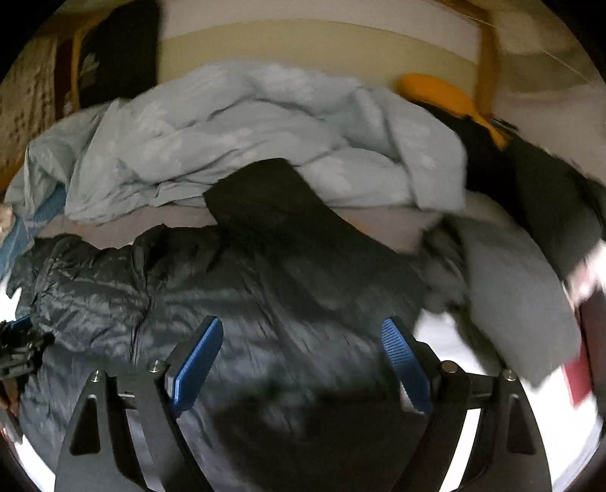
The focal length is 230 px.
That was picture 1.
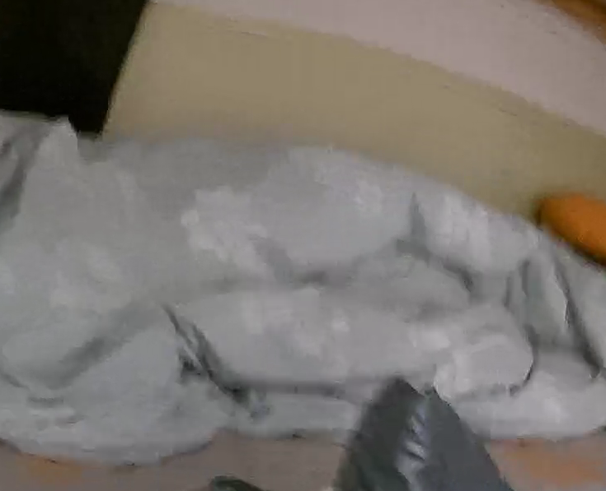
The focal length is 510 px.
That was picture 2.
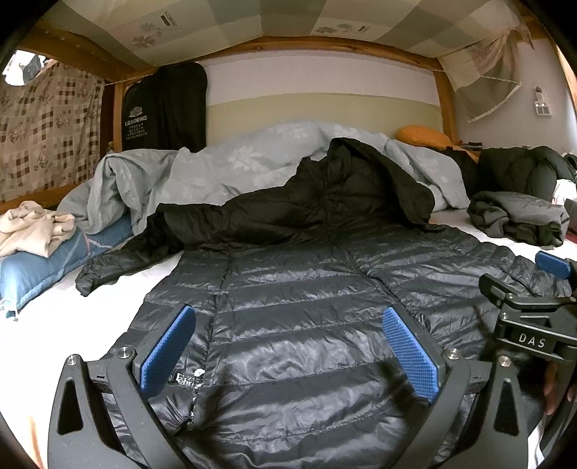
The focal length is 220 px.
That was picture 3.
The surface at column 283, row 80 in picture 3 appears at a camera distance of 93cm.
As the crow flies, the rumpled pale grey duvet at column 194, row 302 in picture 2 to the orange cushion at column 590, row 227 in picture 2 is 95cm.
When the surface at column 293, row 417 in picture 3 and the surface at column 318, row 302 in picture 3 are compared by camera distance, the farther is the surface at column 318, row 302 in picture 3.
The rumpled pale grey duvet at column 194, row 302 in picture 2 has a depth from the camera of 53cm.
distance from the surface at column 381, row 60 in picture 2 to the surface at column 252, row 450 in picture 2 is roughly 85cm
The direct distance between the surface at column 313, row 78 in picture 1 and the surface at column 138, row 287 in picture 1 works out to 56cm.
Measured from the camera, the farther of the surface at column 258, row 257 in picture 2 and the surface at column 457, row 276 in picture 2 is the surface at column 457, row 276 in picture 2.
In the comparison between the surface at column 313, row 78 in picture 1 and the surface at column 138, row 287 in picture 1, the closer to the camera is the surface at column 138, row 287 in picture 1.
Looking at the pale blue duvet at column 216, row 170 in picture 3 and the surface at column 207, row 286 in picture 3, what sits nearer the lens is the surface at column 207, row 286 in picture 3.
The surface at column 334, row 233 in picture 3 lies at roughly 45cm from the camera.
